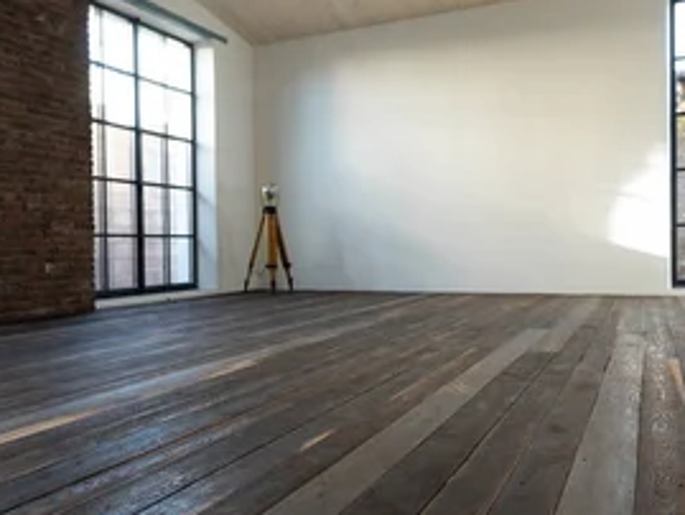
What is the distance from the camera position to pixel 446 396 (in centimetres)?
224

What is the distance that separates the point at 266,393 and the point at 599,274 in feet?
17.2

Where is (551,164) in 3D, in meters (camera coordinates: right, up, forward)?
(1.91, 0.86, 7.02)

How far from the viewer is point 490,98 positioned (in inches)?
284

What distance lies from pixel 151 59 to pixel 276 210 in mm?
2040

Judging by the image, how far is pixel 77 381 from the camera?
2503 millimetres

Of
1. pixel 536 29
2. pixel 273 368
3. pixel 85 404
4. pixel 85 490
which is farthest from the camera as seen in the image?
pixel 536 29

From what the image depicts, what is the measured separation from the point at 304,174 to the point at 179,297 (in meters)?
2.01

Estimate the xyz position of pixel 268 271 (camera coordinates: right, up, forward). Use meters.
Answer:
(-0.83, -0.16, 7.81)

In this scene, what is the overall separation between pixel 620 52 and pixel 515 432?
5874mm

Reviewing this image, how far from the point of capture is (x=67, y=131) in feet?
17.3

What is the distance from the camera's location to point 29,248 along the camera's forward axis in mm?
4876

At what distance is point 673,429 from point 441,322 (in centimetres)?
249

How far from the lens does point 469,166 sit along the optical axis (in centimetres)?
728

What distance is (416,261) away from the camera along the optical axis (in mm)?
7442

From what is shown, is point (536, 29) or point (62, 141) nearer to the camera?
point (62, 141)

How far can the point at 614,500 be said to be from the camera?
4.45ft

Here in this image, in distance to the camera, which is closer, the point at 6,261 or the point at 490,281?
the point at 6,261

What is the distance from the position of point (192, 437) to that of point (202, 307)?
13.3 ft

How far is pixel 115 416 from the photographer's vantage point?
1.97 metres

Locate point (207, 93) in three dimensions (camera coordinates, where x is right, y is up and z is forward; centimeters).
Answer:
(-142, 169, 737)

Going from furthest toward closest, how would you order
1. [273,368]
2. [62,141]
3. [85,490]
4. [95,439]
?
[62,141] → [273,368] → [95,439] → [85,490]

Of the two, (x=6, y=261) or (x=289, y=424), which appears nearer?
(x=289, y=424)
